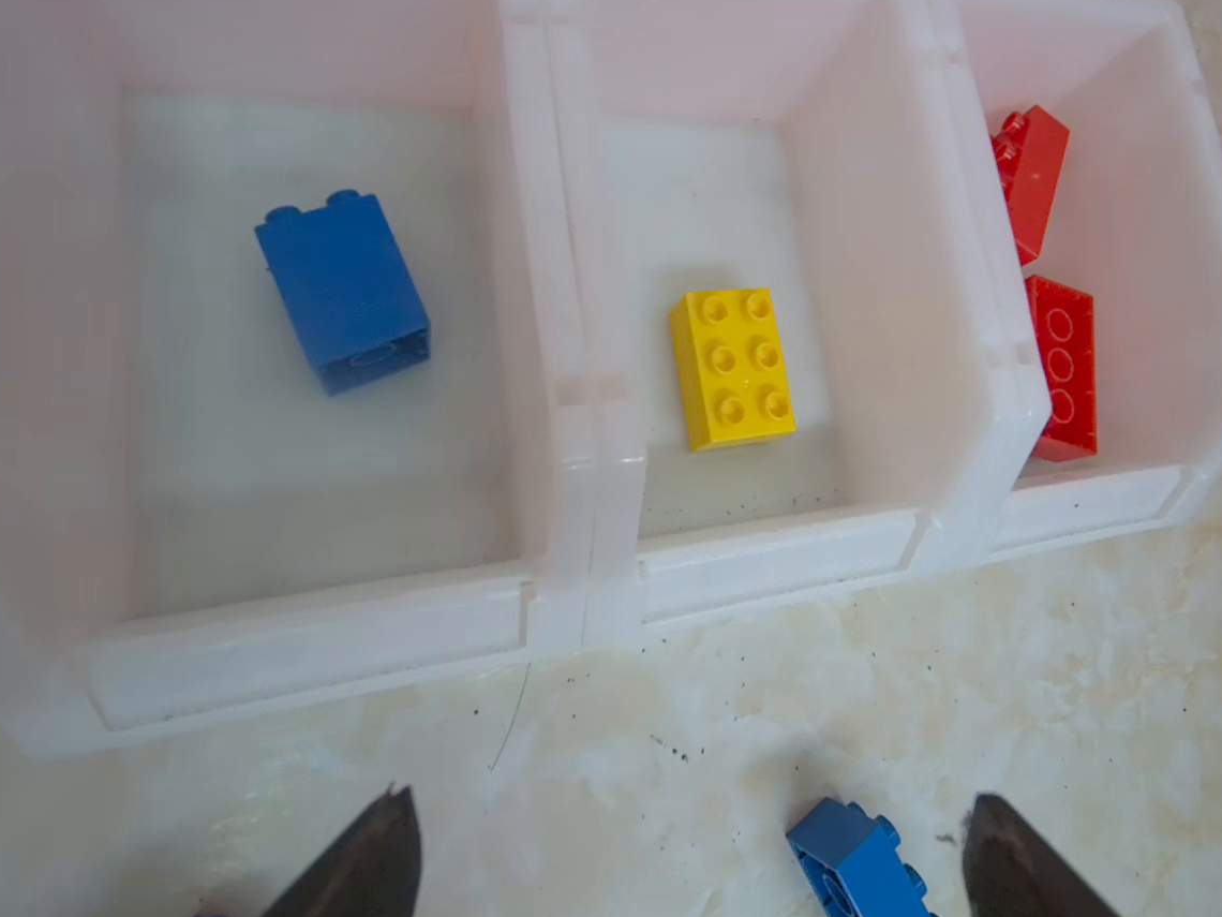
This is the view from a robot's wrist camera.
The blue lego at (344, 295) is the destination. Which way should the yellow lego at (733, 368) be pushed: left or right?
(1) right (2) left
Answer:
(2)
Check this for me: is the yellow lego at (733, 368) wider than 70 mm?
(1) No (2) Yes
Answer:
(1)
